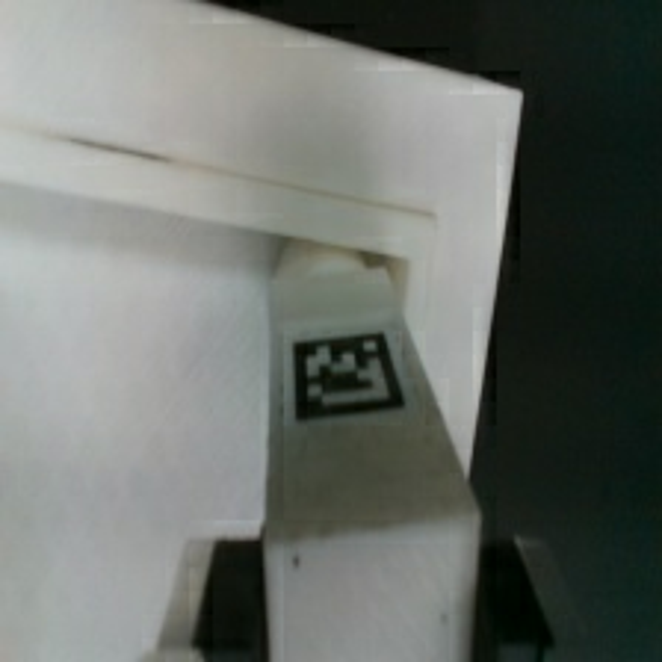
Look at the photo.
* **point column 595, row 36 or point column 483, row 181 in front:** point column 483, row 181
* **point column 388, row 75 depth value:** 12 centimeters
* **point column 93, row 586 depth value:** 16 centimeters
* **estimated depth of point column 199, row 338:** 15 centimeters
